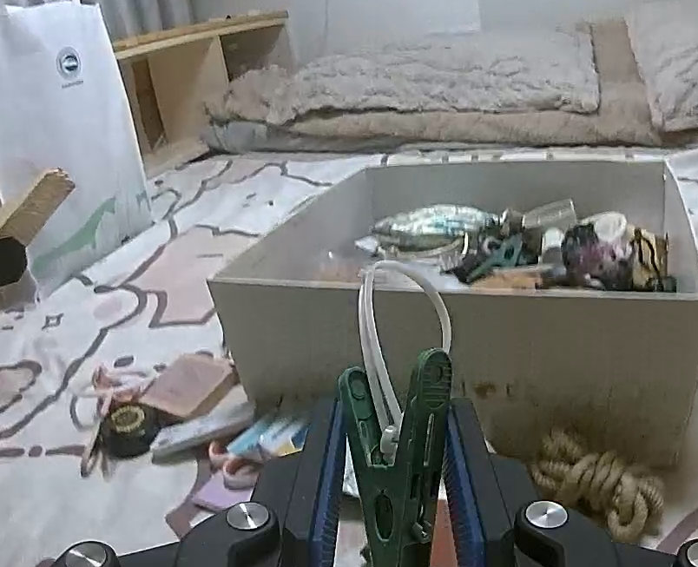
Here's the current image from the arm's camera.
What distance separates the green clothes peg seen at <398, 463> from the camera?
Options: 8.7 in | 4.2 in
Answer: 4.2 in
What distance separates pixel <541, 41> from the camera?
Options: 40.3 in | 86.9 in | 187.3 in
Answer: 40.3 in
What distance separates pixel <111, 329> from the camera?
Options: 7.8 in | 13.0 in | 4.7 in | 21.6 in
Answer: 21.6 in
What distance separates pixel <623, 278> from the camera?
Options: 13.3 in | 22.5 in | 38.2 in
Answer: 13.3 in
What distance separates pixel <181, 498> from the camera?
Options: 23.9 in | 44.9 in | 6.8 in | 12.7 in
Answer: 12.7 in
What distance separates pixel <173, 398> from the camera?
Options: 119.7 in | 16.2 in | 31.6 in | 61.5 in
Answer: 16.2 in
